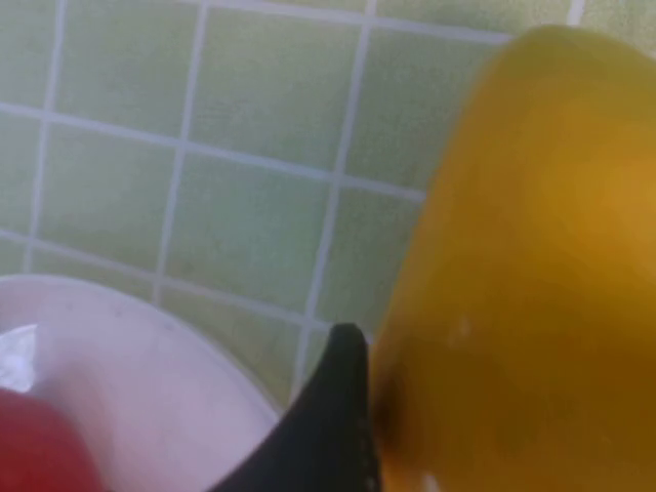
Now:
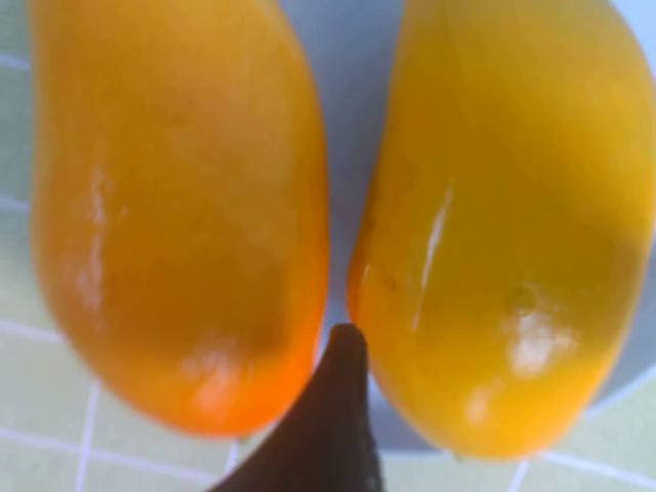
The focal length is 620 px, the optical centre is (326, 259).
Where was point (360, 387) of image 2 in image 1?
on the gripper
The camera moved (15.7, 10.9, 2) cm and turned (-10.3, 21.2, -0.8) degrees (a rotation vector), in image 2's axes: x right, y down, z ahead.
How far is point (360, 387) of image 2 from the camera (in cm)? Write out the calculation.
In image 1: it moves with the camera, so can't triangulate
Estimated depth: about 9.7 cm
